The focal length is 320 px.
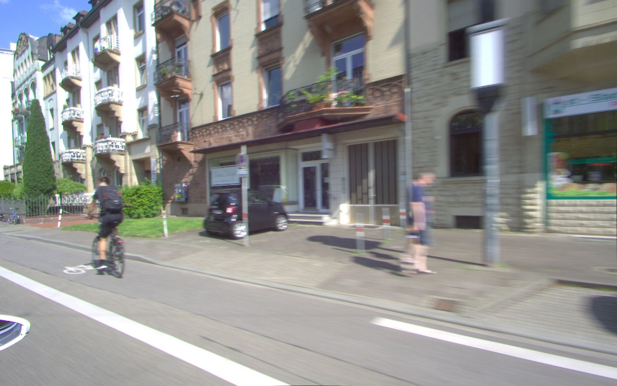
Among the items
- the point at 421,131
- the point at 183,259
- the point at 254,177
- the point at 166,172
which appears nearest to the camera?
the point at 183,259

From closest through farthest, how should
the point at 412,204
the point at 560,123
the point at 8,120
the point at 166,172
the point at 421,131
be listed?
1. the point at 412,204
2. the point at 421,131
3. the point at 560,123
4. the point at 166,172
5. the point at 8,120

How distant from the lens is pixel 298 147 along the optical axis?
1419 cm

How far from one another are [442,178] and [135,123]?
2177cm

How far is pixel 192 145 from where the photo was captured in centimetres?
1840

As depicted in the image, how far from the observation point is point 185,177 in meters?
19.2

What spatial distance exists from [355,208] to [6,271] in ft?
33.2

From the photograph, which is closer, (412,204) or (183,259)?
(412,204)

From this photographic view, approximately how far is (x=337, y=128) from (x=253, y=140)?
169 inches

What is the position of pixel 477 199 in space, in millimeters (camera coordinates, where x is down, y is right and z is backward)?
(25, 5110, -9564)

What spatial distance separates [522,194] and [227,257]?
824cm

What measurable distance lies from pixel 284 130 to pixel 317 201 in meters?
3.41

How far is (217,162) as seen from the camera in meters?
18.0

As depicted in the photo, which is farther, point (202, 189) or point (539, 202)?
point (202, 189)

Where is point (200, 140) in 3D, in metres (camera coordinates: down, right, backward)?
(-3.21, -6.20, -18.08)

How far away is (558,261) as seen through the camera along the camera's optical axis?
5888 millimetres

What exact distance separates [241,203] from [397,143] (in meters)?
5.84

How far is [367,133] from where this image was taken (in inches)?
462

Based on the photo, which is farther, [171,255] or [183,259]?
[171,255]

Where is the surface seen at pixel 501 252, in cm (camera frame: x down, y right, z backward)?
(110, 407, -668)

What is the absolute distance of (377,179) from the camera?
39.0 feet

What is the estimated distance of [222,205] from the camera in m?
10.2

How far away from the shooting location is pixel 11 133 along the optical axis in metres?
49.0
